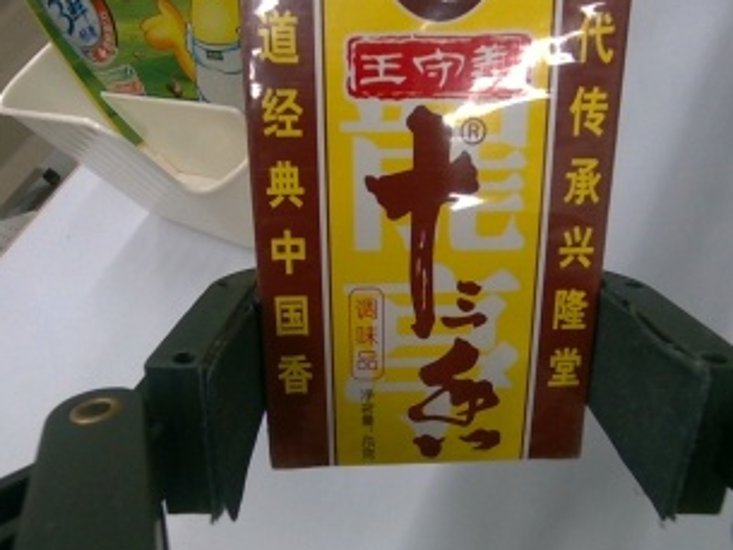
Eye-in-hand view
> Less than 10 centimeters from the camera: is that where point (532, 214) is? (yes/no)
Yes
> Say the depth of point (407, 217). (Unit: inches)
The camera is 3.1 inches from point (407, 217).
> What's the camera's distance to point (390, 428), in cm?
It's about 8.3 centimeters away.
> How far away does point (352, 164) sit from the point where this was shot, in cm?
The depth is 7.6 centimeters.
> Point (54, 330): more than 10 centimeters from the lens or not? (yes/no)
Yes
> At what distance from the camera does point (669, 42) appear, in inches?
8.2 inches from the camera.
